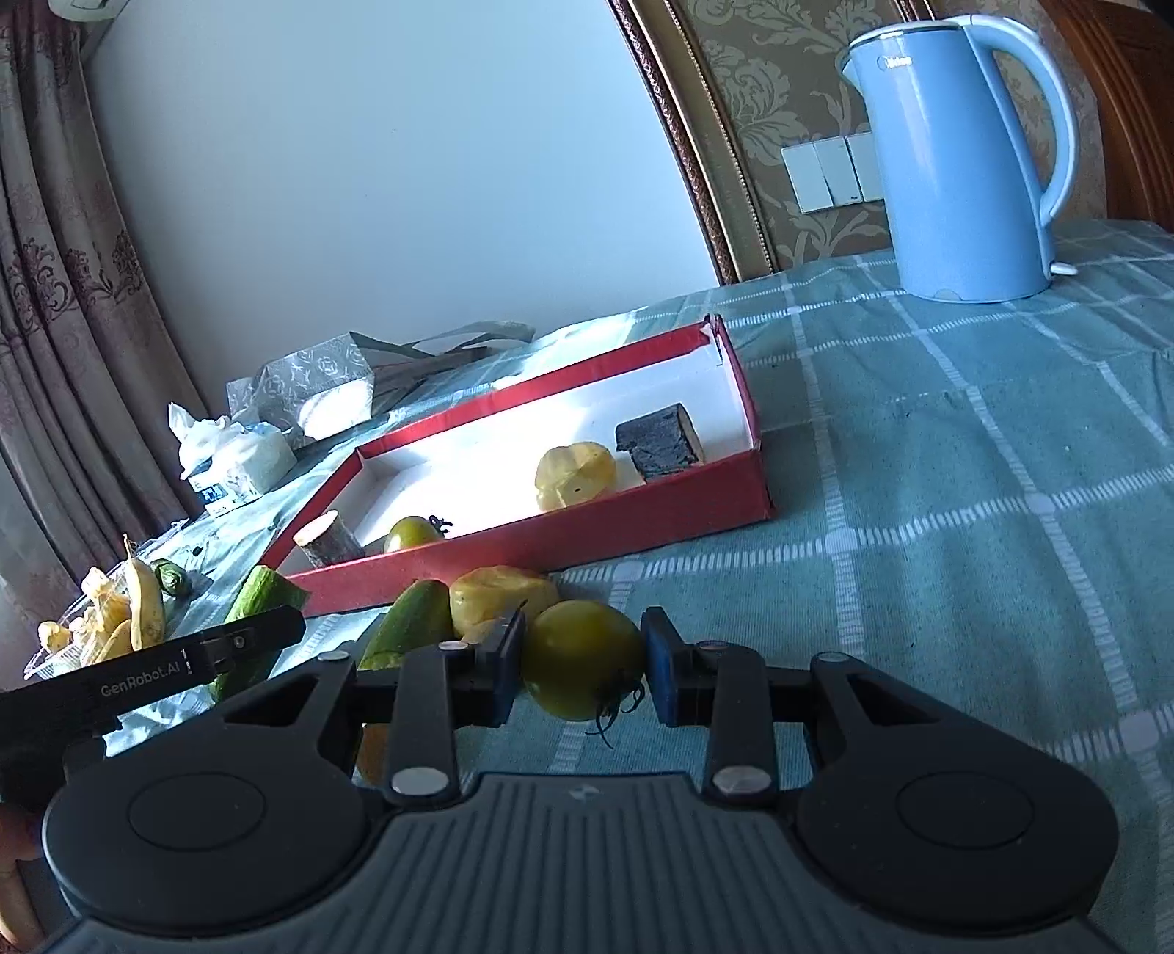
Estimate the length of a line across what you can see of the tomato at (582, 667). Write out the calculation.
True size ≈ 2.9 cm
Edge pixels: (582, 600), (582, 720)
Size in pixels = 720 - 600 = 120 px
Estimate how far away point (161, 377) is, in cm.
105.5
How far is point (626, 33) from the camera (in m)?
0.508
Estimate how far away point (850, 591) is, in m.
0.174
